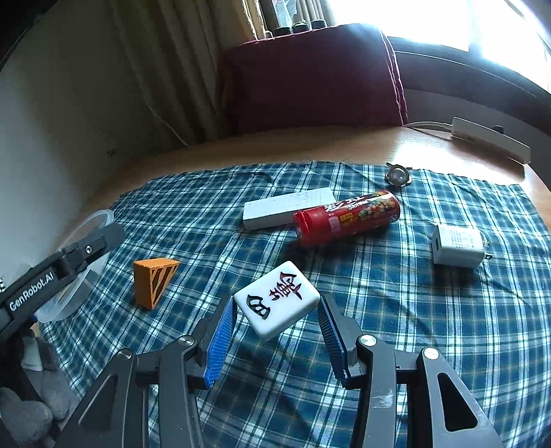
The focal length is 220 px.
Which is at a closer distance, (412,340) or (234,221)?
(412,340)

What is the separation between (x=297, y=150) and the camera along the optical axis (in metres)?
0.34

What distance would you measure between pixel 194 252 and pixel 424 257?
214mm

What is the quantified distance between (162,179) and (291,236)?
330 mm

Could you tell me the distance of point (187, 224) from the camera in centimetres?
25.1

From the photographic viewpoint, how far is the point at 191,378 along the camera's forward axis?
0.186 ft

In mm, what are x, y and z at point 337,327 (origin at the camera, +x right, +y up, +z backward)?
(25, -41, -79)

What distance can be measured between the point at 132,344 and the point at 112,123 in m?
0.79

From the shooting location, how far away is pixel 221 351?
3.19 inches

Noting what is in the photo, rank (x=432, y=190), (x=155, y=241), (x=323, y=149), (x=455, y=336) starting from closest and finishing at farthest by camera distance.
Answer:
(x=455, y=336)
(x=432, y=190)
(x=155, y=241)
(x=323, y=149)

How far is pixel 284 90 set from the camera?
441mm

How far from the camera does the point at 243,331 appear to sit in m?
0.14

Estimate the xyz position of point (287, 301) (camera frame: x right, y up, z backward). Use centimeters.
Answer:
(0.6, -3.9, -10.7)

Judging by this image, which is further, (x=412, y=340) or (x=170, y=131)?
(x=170, y=131)

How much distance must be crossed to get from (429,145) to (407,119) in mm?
131

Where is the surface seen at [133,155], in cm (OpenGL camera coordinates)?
(-53.6, 27.1, -67.9)

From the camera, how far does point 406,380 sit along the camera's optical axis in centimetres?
5.5

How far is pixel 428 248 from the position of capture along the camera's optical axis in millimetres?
150

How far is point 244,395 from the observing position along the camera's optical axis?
0.343 feet

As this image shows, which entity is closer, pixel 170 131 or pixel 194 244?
pixel 194 244

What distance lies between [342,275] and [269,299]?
71mm

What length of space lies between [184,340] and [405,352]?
8.7cm

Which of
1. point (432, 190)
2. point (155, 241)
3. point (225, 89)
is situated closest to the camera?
point (432, 190)
